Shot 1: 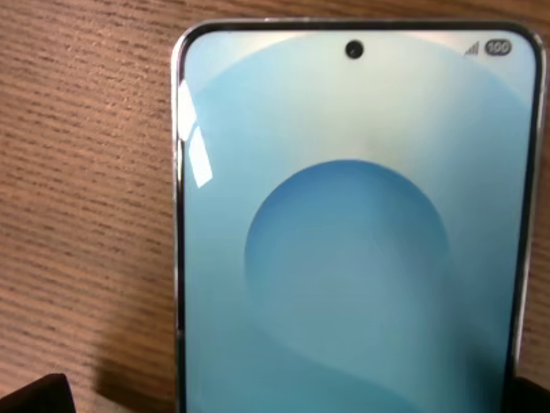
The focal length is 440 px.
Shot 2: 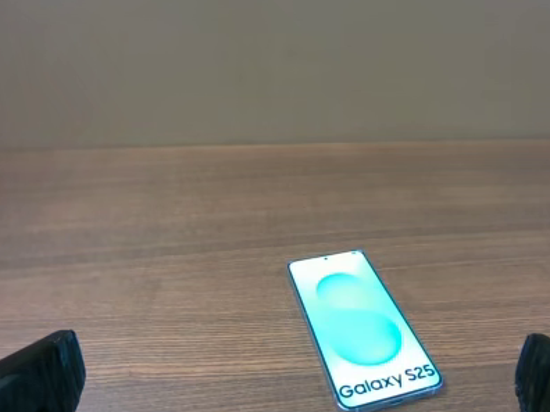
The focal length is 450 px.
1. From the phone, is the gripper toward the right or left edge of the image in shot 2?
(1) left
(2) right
(1)
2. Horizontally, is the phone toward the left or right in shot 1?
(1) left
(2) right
(2)
